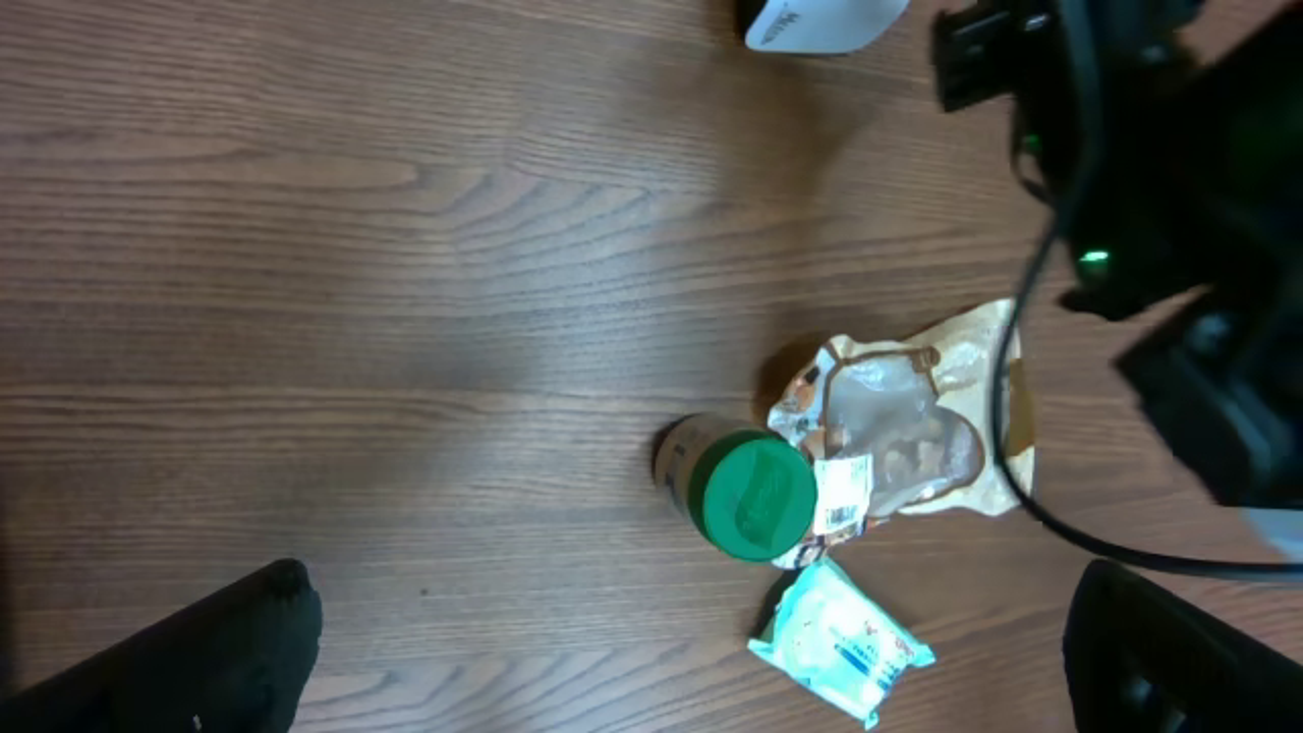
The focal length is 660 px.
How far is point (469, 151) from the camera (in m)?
0.36
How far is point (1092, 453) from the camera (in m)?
0.52
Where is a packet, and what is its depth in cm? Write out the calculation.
Position in the image: (835, 642)
Edge pixels: (805, 687), (877, 606)
Apparent size = sqrt((877 - 805)**2 + (687 - 606)**2) = 108 px
Real size ~ 7.1 cm
Depth = focal length * real size / apparent size = 660 * 7.1 / 108 = 43.4 cm
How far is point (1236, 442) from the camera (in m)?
0.22
